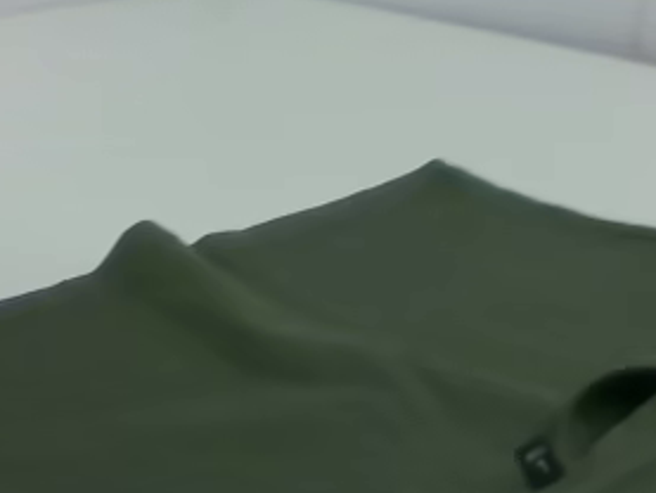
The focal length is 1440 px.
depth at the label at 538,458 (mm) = 461
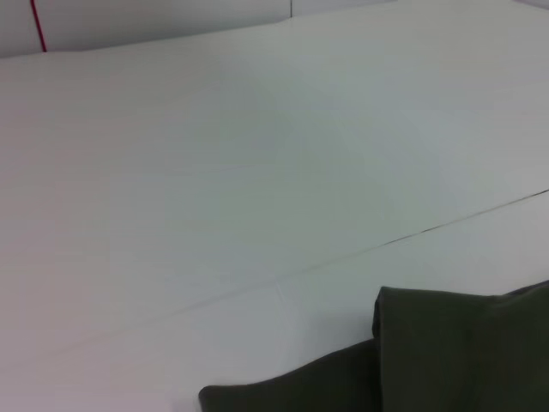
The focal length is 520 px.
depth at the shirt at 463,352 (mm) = 262
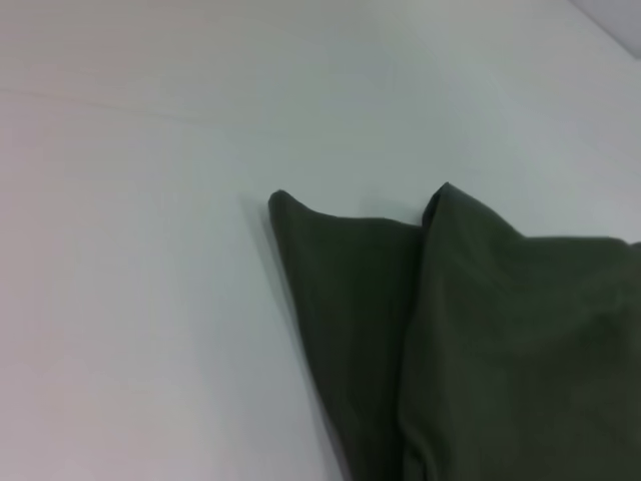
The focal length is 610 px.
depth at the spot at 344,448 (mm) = 238
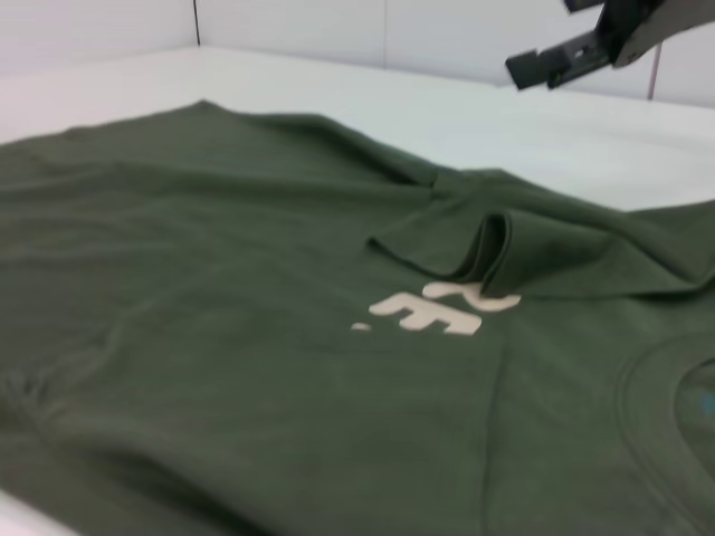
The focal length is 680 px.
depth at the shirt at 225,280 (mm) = 388
